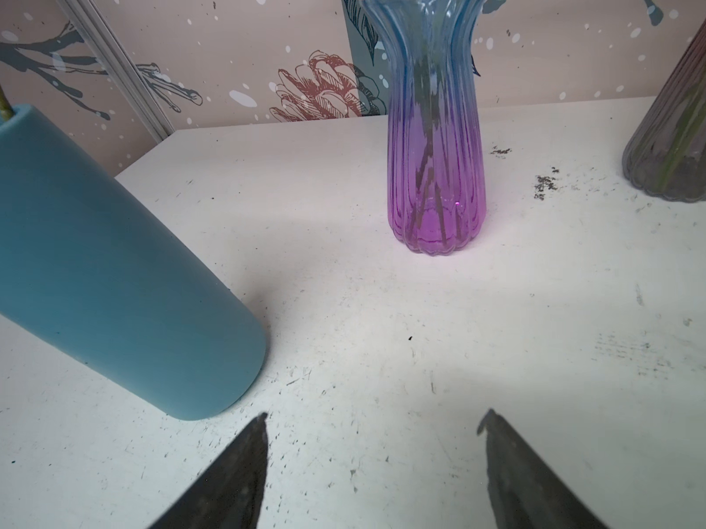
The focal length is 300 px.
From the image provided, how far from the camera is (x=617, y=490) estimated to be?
0.167 meters

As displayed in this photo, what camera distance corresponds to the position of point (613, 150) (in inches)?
13.95

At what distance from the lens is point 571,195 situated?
12.74 inches

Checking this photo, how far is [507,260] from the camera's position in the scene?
29.0 centimetres

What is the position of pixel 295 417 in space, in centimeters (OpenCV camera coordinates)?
(-4.5, 11.6, 24.8)

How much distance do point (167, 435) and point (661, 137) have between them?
1.747ft

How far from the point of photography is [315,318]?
0.306 metres

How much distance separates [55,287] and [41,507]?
0.216m

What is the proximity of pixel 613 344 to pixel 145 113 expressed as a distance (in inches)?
39.34

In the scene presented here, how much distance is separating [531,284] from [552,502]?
246mm

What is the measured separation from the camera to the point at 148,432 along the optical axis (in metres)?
0.274

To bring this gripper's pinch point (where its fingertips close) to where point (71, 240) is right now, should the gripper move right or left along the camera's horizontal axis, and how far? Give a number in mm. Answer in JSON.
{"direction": "left", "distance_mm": 144}

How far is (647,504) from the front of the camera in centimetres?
16.0

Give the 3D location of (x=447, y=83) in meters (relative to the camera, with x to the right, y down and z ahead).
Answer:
(0.070, -0.125, 0.212)

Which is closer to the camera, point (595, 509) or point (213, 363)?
point (595, 509)

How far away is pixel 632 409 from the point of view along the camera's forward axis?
7.39 inches

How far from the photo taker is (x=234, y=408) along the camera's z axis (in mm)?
267

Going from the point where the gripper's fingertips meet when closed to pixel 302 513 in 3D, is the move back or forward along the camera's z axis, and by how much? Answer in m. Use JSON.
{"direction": "forward", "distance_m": 0.111}

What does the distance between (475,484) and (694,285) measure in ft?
0.793

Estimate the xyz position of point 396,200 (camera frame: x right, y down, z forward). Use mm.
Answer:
(44, -60, 294)

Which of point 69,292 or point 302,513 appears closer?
point 69,292

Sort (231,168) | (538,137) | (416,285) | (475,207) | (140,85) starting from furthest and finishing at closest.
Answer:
(140,85) > (231,168) > (538,137) > (416,285) > (475,207)

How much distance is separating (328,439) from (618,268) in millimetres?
291

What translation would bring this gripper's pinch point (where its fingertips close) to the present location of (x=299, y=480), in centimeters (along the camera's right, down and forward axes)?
(-4.4, 9.6, 12.4)

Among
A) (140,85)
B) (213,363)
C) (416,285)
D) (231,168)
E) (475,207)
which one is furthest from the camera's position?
(140,85)

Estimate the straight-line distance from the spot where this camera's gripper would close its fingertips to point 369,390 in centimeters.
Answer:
15.8

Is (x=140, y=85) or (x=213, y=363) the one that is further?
(x=140, y=85)
